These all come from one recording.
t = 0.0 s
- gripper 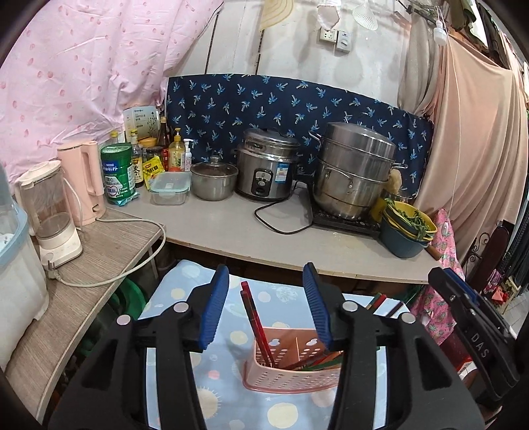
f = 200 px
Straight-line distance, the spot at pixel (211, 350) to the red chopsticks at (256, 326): 7 inches.
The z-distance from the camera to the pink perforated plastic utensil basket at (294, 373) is 8 inches.
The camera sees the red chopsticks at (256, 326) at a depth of 8 inches.
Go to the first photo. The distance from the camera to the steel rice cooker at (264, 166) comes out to 28 inches.
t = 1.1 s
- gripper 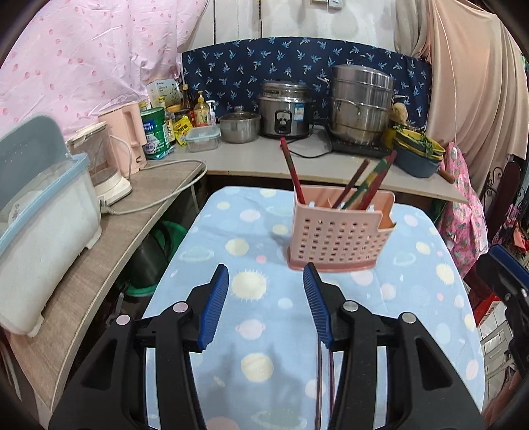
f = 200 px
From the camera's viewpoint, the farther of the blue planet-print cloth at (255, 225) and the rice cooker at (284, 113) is the rice cooker.
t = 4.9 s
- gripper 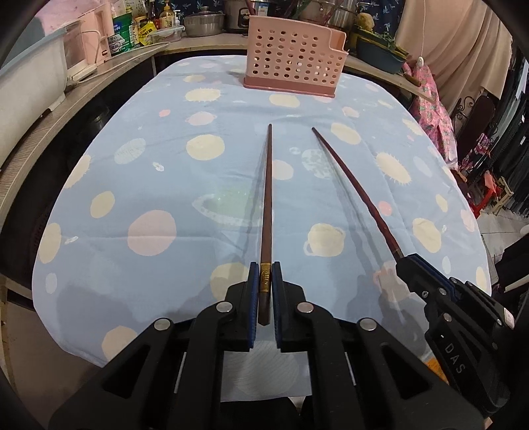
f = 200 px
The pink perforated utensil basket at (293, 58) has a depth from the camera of 11 inches.
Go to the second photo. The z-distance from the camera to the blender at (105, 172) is 19 inches.
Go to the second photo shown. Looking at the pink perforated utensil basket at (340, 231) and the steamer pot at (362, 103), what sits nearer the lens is the pink perforated utensil basket.
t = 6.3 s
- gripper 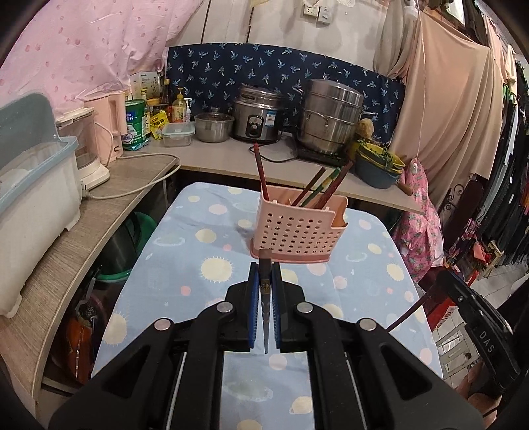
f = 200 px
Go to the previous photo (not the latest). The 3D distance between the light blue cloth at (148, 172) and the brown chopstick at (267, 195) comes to 5 inches.
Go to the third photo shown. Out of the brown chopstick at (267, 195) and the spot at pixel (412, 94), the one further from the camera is the spot at pixel (412, 94).
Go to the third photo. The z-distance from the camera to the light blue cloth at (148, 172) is 8 inches.
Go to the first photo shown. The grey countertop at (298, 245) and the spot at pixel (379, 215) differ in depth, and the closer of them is the grey countertop at (298, 245).
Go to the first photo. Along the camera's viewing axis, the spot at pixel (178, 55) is 29 inches out.
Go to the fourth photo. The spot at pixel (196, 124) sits 32 inches from the camera.
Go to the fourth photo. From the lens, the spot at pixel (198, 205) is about 21 inches away.
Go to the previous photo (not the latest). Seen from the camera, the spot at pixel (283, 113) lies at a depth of 11 inches.
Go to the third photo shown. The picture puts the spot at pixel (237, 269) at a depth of 6 inches.
